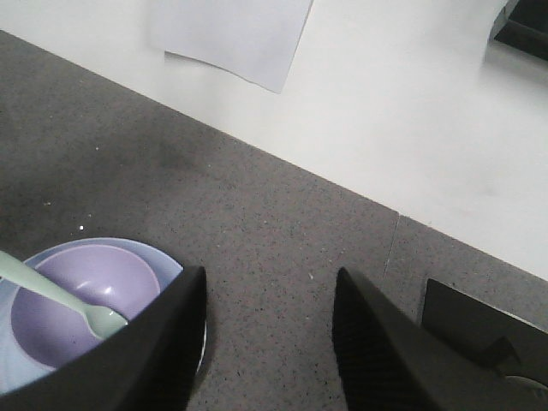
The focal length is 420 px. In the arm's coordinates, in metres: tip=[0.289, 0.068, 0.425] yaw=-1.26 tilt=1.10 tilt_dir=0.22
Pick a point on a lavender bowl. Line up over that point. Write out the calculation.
Lavender bowl: at (104, 274)
Spot straight below the gripper: below the image
Error right in the image ≈ -0.120 m
Error up in the image ≈ 0.186 m
Image right, in the arm's axes = (cos(yaw), sin(yaw)) = (cos(-1.26), sin(-1.26)) = (0.306, -0.952)
Image up, in the arm's axes = (-sin(yaw), cos(yaw)) = (0.952, 0.306)
Move = error right × image right + error up × image up = -0.120 × (0.306, -0.952) + 0.186 × (0.952, 0.306) = (0.140, 0.171) m
Target = tip + move = (0.289, 0.068) + (0.140, 0.171) = (0.429, 0.239) m
Distance to move = √(0.140² + 0.171²) = 0.221 m
Lined up before the move (within 0.02 m)? 0.221 ≥ 0.02, so no
